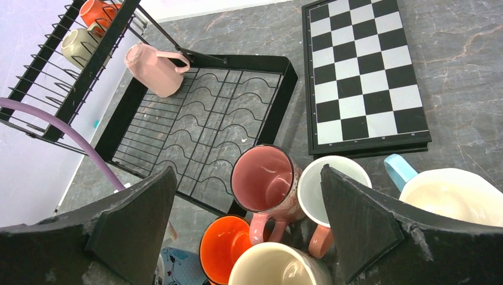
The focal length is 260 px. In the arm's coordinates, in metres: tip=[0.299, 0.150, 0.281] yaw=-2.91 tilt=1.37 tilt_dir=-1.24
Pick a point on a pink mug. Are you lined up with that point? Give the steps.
Pink mug: at (264, 177)
Going straight down, the gripper lands at: (314, 218)
Offset right in the picture ≈ -0.083 m
Offset up in the picture ≈ 0.076 m
Picture right, in the arm's axes = (cos(yaw), sin(yaw)) = (cos(-2.91), sin(-2.91)) = (-0.973, -0.230)
Picture up, in the arm's axes = (-sin(yaw), cos(yaw)) = (0.230, -0.973)
Move = offset right × picture right + offset up × picture up = -0.083 × (-0.973, -0.230) + 0.076 × (0.230, -0.973) = (0.098, -0.055) m
New position = tip + move = (0.299, 0.150) + (0.098, -0.055) = (0.397, 0.095) m
Length of the move = √(0.098² + (-0.055)²) = 0.112 m
Lined up (within 0.02 m)? 0.112 ≥ 0.02, so no
